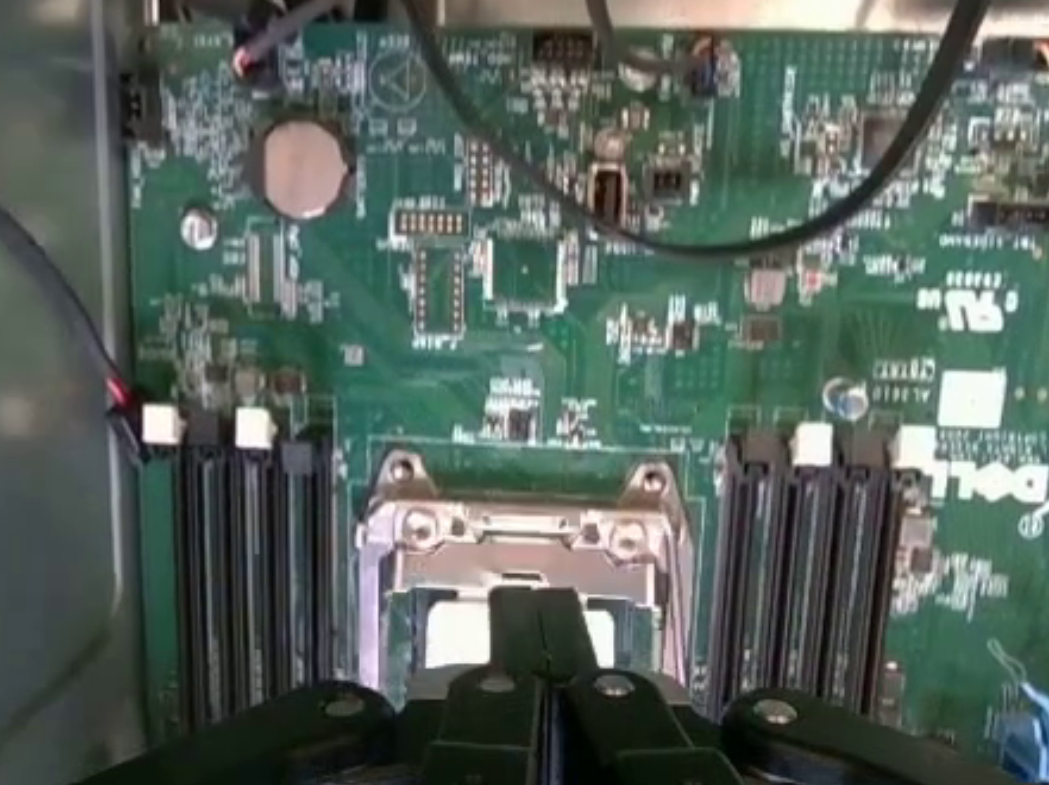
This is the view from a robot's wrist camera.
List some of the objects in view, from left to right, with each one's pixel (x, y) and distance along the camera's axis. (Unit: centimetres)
- black memory slot: [189, 484]; 21.5 cm
- black memory slot: [217, 474]; 21.5 cm
- black memory slot: [243, 534]; 21.8 cm
- black memory slot: [262, 526]; 21.7 cm
- black memory slot: [293, 600]; 22.2 cm
- black memory slot: [322, 541]; 21.6 cm
- black memory slot: [752, 465]; 19.1 cm
- black memory slot: [776, 553]; 20.7 cm
- black memory slot: [819, 488]; 20.2 cm
- black memory slot: [828, 593]; 20.8 cm
- black memory slot: [874, 503]; 20.2 cm

